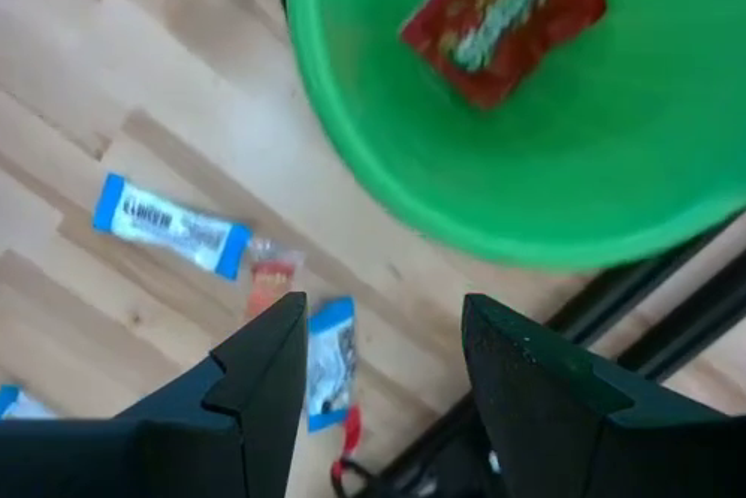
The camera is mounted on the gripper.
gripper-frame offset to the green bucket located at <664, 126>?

right 4.5 in, up 1.2 in and forward 3.9 in

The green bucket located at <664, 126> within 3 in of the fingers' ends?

no

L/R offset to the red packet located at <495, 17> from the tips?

right 2.4 in

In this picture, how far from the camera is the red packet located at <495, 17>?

around 9.6 in

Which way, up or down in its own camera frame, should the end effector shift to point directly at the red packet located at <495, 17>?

up

